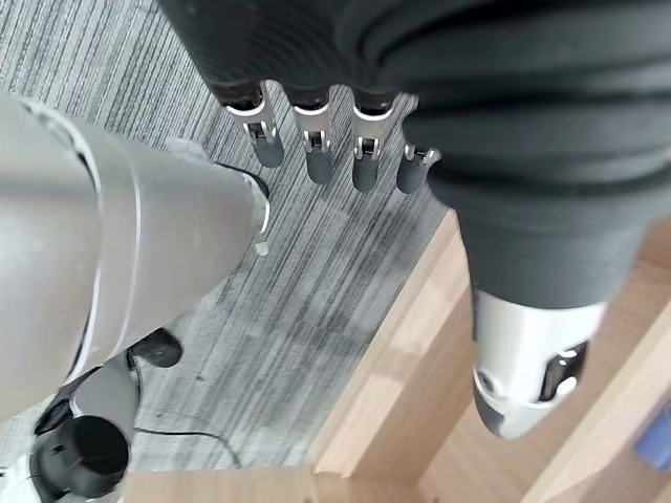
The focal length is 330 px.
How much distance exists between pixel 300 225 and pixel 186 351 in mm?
332

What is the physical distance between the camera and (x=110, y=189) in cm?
11.6

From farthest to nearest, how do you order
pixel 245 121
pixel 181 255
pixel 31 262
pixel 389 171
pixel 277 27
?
pixel 389 171 > pixel 181 255 > pixel 245 121 > pixel 31 262 > pixel 277 27

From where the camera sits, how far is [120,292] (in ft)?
0.406

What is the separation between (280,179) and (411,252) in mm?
329

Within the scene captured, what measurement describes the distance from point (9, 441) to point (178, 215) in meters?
0.753

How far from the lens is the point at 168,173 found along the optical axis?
0.507ft

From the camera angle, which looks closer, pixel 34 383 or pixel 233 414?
pixel 34 383

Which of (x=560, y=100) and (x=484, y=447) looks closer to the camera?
(x=560, y=100)

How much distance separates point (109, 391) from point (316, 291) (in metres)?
0.386

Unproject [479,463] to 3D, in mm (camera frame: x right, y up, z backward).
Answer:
(328, -466, -790)

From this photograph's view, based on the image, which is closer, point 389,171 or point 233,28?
point 233,28

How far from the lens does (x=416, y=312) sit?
72.5 cm

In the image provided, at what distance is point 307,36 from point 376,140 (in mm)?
92

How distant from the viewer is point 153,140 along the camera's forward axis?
0.510 metres

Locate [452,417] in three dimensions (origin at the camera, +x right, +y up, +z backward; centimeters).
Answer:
(29.1, -39.3, -87.5)

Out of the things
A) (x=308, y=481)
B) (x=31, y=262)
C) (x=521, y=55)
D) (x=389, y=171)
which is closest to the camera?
(x=521, y=55)

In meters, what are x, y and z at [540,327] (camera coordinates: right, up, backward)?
(0.036, -0.011, -0.061)

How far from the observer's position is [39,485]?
282 mm

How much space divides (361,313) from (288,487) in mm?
420

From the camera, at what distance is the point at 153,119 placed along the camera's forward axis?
1.641 ft

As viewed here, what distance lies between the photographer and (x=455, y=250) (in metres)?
0.702

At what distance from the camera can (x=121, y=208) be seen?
0.120m
